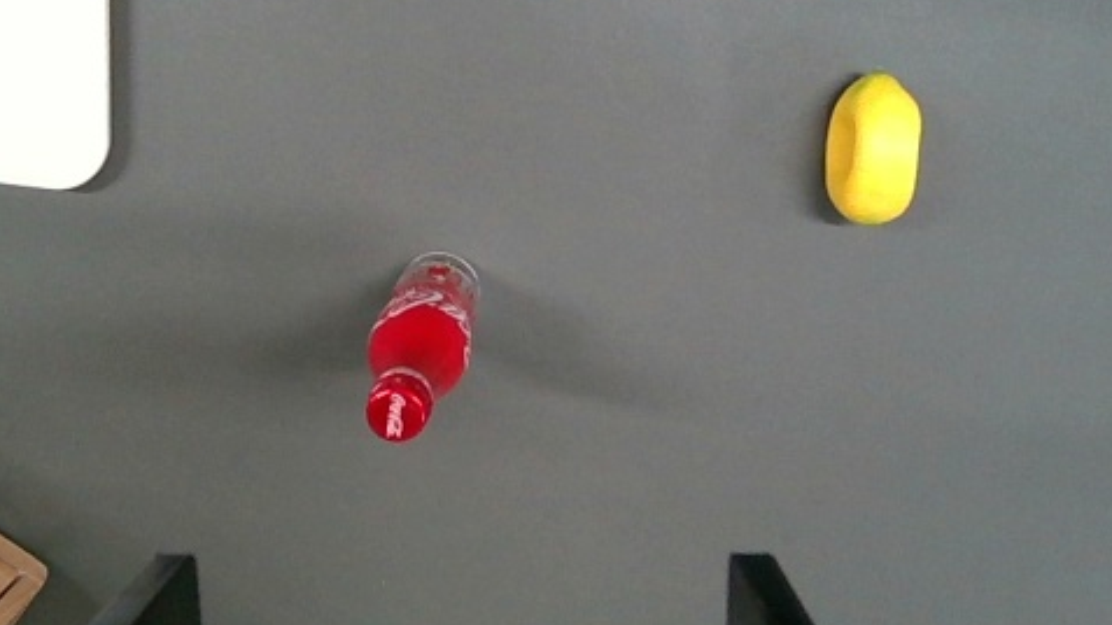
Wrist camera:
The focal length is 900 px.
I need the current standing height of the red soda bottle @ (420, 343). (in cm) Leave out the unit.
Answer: 18.8
